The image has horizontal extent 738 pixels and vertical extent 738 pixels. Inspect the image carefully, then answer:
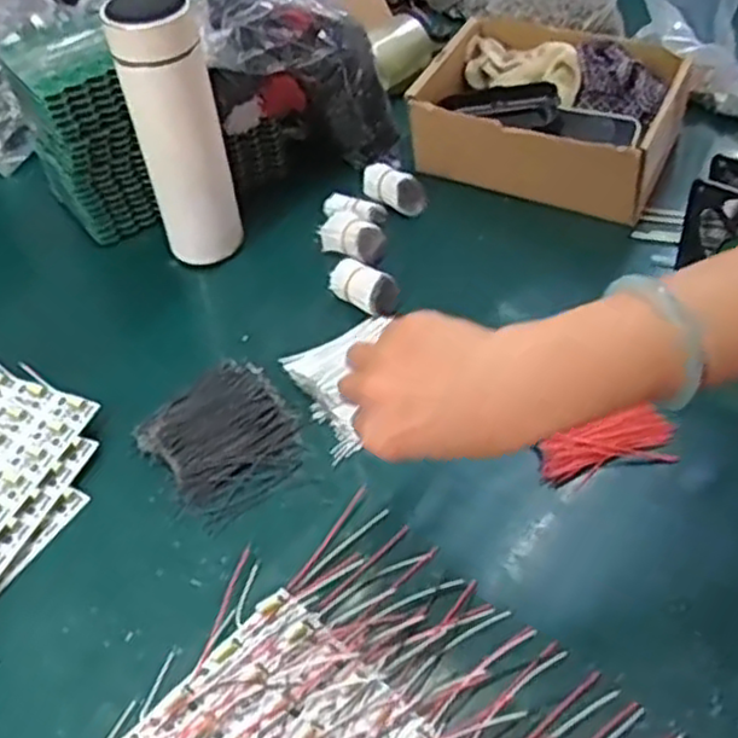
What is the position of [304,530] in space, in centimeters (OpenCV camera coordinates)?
(-4.1, 10.3, 54.9)

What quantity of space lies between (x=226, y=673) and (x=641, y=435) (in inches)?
11.75

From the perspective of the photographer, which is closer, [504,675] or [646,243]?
[504,675]

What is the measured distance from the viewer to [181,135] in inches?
25.18

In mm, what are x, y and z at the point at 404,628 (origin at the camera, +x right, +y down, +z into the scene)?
(21, 149, 501)

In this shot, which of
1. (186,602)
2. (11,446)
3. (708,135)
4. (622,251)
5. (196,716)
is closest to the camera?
(196,716)

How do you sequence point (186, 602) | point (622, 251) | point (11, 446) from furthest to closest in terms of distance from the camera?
point (622, 251) → point (11, 446) → point (186, 602)

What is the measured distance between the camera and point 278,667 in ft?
1.60

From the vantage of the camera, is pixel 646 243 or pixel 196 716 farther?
pixel 646 243

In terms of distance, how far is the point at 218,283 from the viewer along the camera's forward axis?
0.74 meters

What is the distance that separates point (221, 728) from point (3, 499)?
212mm

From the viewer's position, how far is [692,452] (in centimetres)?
54.4

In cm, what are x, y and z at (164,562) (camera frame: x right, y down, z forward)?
(-12.8, 12.0, 54.3)

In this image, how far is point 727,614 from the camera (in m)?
0.49

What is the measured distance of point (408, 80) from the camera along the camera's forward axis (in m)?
0.88

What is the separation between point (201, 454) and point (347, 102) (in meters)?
0.35

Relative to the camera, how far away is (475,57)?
788 millimetres

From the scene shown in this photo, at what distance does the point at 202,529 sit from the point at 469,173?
399mm

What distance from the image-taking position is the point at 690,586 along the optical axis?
0.50 m

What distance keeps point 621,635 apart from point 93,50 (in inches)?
22.75

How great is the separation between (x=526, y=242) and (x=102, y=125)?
376mm

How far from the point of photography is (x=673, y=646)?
484 mm

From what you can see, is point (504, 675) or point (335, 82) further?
point (335, 82)
